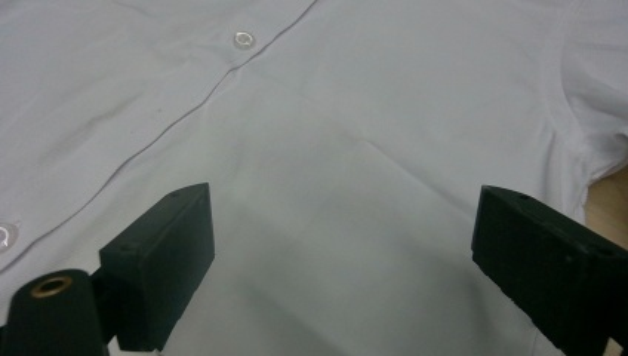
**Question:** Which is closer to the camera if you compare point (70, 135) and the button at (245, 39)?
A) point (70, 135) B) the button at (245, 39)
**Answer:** A

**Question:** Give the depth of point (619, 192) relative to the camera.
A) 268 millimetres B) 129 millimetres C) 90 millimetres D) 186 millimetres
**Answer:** B

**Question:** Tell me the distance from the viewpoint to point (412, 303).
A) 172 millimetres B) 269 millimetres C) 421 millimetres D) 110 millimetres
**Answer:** D

